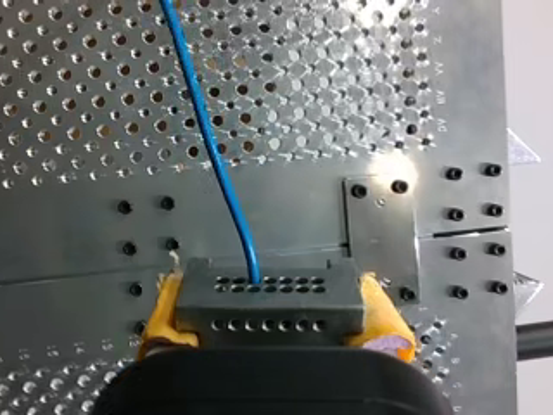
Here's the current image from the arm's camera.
what's the real distance the surface at (431,256) to the surface at (147,170)
I need it in metres. Round it.
Answer:
0.22 meters
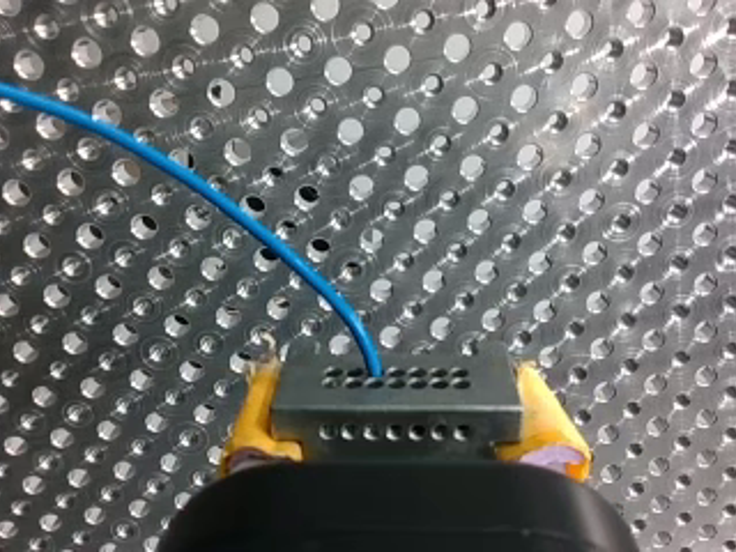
what's the real distance the surface at (573,449) to the connector seen at (396,405)
I need it in metres. Round it.
Answer:
0.03 meters
